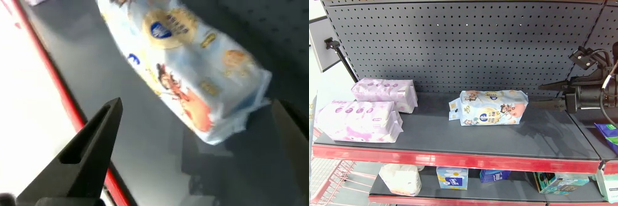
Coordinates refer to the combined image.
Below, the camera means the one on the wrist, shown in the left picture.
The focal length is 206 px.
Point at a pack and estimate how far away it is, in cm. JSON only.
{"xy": [187, 68], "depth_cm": 19.2}
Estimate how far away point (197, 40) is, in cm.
20.3
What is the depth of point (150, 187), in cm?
25.1
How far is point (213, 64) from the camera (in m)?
0.193
